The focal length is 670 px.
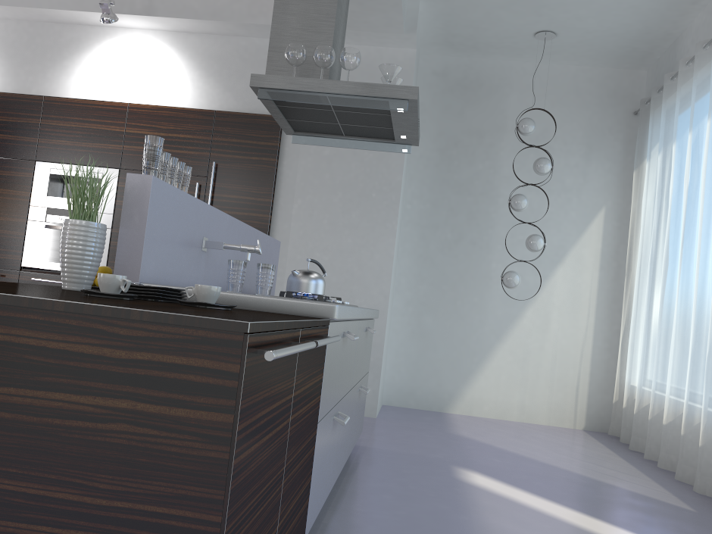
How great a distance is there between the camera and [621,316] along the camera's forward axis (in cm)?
636

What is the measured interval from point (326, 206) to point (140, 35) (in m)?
2.33

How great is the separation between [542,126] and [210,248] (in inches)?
176

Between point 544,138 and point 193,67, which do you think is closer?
point 193,67

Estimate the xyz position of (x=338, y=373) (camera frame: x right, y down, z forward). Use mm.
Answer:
(-73, 440, 2765)

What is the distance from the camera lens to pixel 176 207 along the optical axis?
2.71 metres

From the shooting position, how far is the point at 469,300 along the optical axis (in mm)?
6512

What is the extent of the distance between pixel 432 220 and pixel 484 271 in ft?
2.33

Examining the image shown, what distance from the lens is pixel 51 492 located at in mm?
1284

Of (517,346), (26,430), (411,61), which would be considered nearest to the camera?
(26,430)

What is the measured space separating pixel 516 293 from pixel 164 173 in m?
4.54

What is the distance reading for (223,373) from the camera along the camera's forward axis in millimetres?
1267

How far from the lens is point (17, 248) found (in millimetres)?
6034

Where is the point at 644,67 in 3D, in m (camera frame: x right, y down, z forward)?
(2.76, -1.91, 6.43)

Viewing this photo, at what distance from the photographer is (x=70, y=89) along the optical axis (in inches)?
243

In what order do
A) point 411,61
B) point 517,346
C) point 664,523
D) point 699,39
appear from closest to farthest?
point 664,523, point 699,39, point 411,61, point 517,346

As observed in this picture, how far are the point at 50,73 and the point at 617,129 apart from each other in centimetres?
536

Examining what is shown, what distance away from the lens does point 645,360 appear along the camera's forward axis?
5.37 meters

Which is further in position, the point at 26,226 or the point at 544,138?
the point at 544,138

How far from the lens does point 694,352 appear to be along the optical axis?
441 centimetres

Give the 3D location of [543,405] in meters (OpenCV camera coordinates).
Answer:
(1.79, 1.32, 6.37)

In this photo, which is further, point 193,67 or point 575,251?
point 575,251

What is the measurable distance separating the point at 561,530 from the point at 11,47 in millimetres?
6134
